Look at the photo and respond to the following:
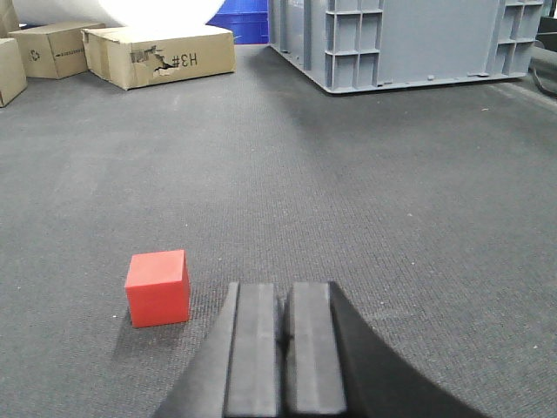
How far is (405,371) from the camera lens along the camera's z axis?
0.075 metres

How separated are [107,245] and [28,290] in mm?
71

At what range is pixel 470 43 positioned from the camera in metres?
0.756

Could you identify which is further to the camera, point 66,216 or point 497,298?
point 66,216

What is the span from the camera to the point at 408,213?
0.410 metres

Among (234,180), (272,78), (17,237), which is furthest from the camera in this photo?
(272,78)

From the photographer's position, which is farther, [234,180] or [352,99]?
[352,99]

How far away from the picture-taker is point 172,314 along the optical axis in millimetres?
287

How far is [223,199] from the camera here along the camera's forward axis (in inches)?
17.62

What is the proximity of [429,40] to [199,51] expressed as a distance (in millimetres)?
449

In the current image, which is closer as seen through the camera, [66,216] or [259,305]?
[259,305]

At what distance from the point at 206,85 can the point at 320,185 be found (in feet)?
1.577

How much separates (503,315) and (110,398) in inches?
9.92

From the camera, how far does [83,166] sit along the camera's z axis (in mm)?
533

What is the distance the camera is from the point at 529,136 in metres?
0.573

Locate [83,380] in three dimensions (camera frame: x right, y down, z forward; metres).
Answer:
(-0.116, 0.110, 0.256)

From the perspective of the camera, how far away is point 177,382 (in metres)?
0.078

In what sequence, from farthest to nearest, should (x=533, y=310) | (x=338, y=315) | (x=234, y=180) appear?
(x=234, y=180), (x=533, y=310), (x=338, y=315)

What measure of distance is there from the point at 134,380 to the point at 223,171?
0.289 metres

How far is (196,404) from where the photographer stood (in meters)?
0.070

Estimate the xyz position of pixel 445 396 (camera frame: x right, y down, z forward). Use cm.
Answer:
(2.6, 3.2, 6.8)

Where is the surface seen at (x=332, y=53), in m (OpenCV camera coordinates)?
(0.087, -0.235, 0.721)

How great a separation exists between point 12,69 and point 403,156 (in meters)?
0.733
